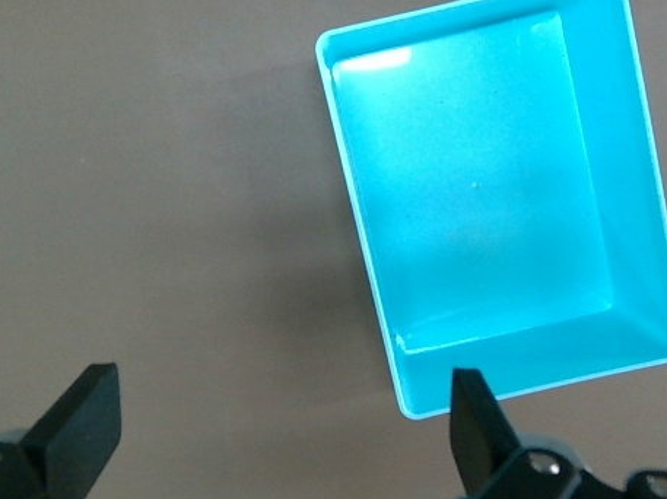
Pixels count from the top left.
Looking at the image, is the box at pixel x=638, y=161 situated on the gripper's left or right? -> Right.
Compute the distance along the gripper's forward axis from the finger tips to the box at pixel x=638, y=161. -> 29.4cm.
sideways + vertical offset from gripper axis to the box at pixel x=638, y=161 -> Right 26.5cm, up 3.9cm.
